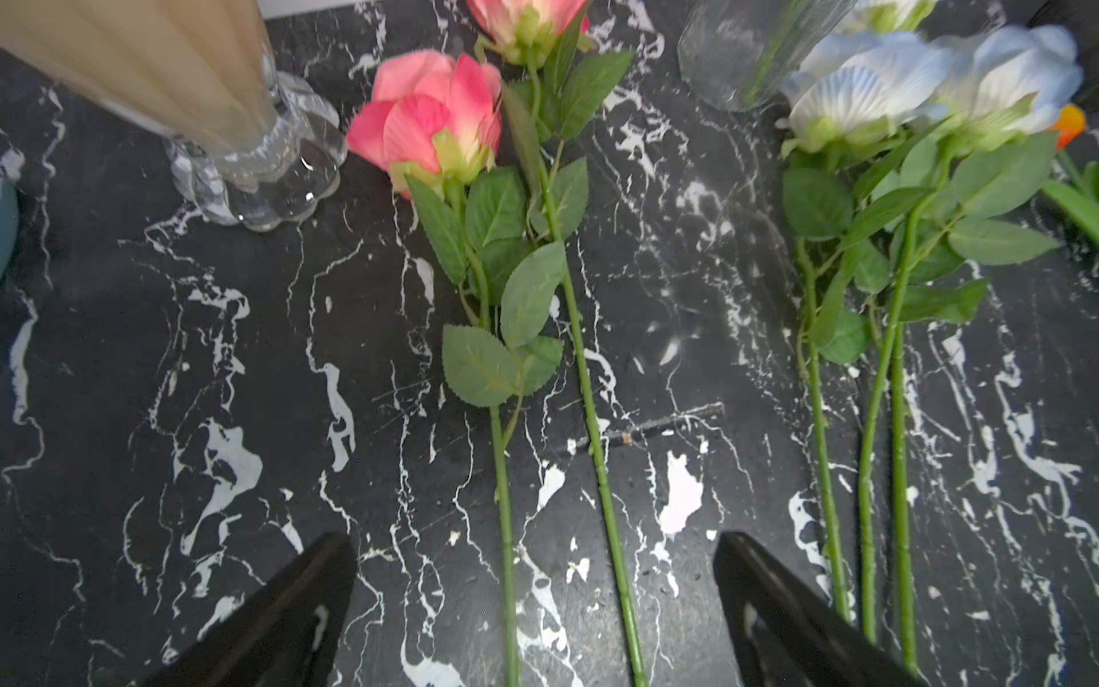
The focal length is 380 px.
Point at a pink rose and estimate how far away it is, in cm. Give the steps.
Pixel: (425, 130)
Endpoints: (351, 123), (500, 123)
Size in the image = 500 - 351 = 149 px
Actual size ~ 7.7 cm
Depth = focal length * actual size / size in the image = 380 * 7.7 / 149 = 19.6 cm
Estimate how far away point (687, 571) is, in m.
0.208
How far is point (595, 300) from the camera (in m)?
0.232
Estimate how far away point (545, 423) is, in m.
0.214
